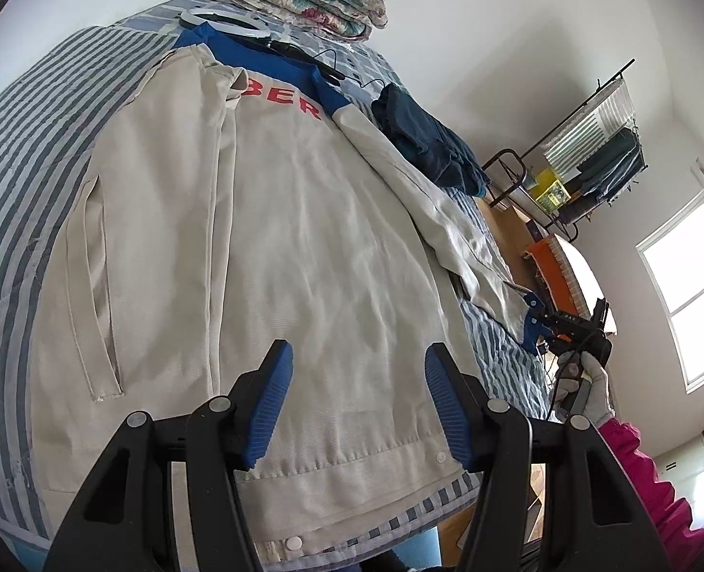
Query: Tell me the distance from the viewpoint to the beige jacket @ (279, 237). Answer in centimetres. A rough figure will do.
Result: 27cm or so.
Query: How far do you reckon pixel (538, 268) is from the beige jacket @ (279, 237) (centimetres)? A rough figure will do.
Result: 178cm or so.
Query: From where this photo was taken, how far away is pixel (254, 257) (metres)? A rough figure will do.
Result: About 0.24m.
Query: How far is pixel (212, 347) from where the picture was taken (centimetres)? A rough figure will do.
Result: Around 18cm.
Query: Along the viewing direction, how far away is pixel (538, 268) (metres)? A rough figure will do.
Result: Approximately 1.56m.
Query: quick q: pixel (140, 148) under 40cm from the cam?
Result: Yes
